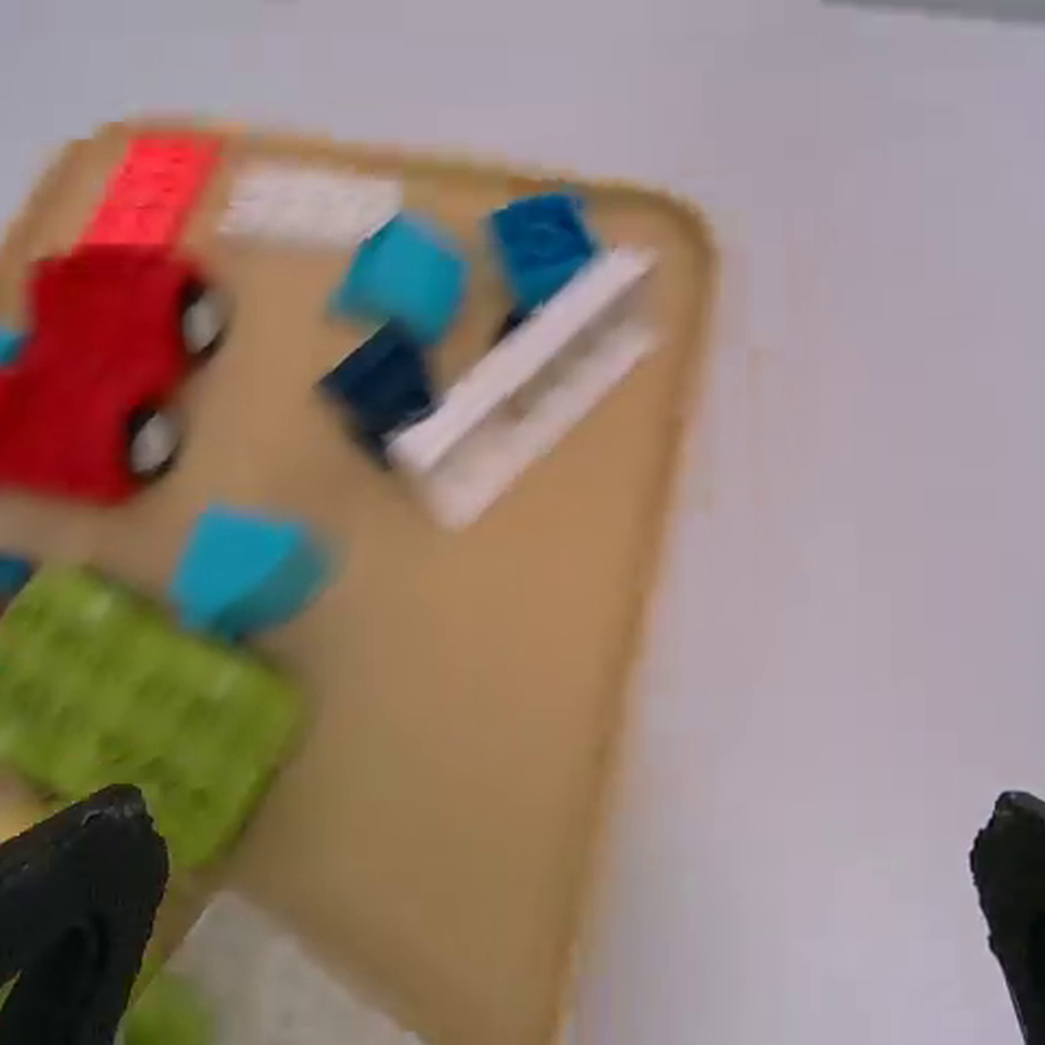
How much distance separates the camera from the green block at (116, 695)? 23.7 centimeters.
Kindly provide the distance between the wooden tray at (501, 719) and the green block at (116, 695). Approximately 10.9 centimeters.
Check whether the width of the dark blue block at (377, 390) is under 6 centimeters. yes
